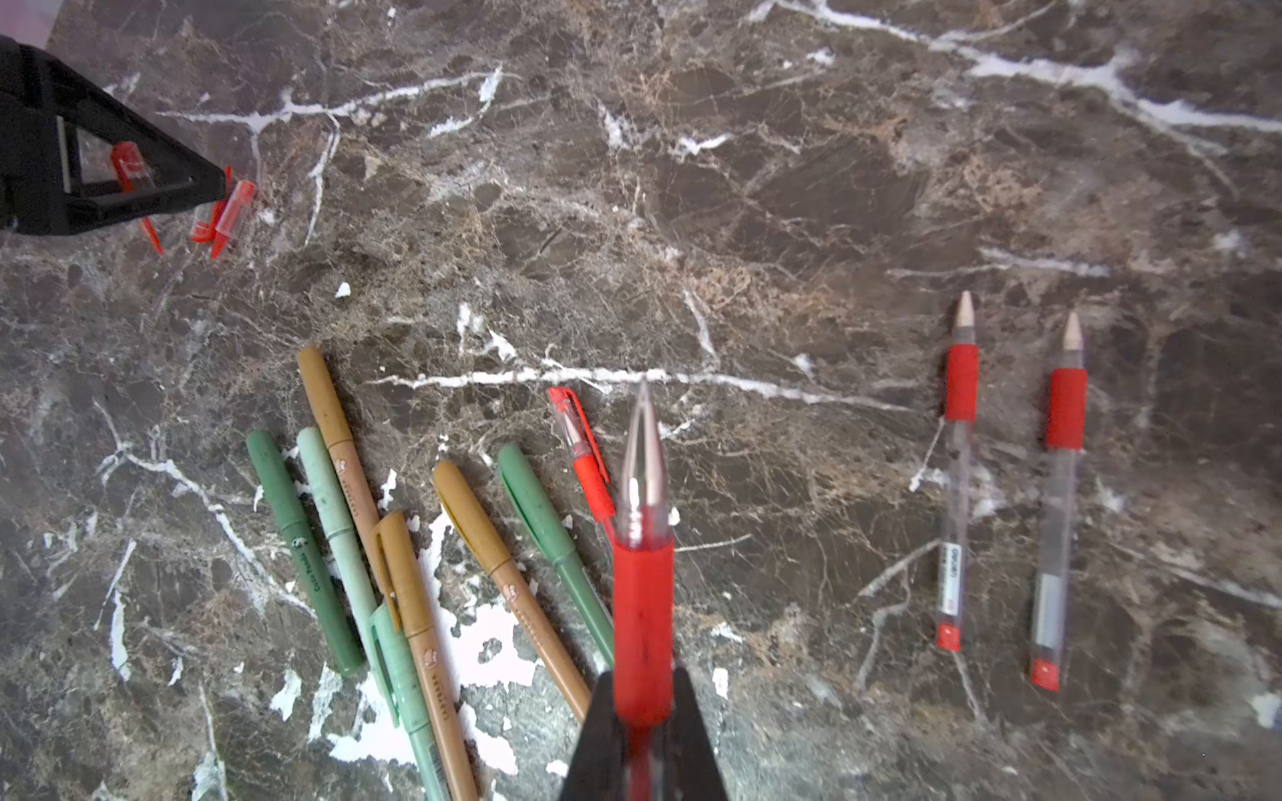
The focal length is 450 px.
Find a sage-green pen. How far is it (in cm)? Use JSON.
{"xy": [264, 454], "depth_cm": 25.3}
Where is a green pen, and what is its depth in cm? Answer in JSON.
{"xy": [536, 512], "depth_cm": 21.3}
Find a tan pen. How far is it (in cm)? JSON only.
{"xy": [469, 518], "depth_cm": 22.1}
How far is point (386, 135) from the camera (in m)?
0.278
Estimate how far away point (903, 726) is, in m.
0.181
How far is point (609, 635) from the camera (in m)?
0.203
